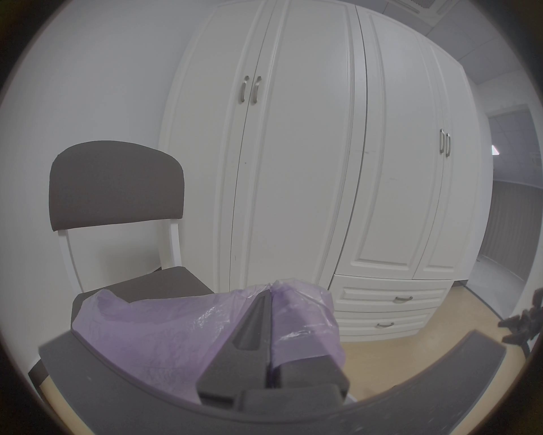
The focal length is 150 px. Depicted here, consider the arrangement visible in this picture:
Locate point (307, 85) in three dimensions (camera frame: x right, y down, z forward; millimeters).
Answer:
(122, -441, 377)

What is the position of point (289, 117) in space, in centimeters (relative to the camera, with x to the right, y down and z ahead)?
(6.0, -32.1, 41.2)

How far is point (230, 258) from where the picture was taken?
55.1 cm

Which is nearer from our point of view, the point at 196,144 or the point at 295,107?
the point at 295,107

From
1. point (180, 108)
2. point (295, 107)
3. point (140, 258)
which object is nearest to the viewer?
point (295, 107)

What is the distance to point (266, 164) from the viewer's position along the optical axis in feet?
1.496

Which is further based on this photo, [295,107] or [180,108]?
[180,108]

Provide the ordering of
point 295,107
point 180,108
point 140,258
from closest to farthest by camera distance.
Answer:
point 295,107, point 180,108, point 140,258

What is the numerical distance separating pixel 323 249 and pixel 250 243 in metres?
0.261

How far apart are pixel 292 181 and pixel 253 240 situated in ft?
0.803

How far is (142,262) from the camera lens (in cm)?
67.9

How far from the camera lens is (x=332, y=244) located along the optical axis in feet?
1.576

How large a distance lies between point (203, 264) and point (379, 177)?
0.748 m

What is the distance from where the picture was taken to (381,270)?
47.3 cm

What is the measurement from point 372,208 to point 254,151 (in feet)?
1.435

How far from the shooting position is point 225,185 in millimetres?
491

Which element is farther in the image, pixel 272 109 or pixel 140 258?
pixel 140 258

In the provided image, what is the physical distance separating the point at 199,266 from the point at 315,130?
0.689 metres

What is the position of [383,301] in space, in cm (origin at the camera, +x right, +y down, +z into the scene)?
(50.0, 37.1, 49.5)

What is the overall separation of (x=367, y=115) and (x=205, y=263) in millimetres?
828

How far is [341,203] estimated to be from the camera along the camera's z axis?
44.7 centimetres

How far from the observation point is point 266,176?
0.464m

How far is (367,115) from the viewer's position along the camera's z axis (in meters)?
0.369
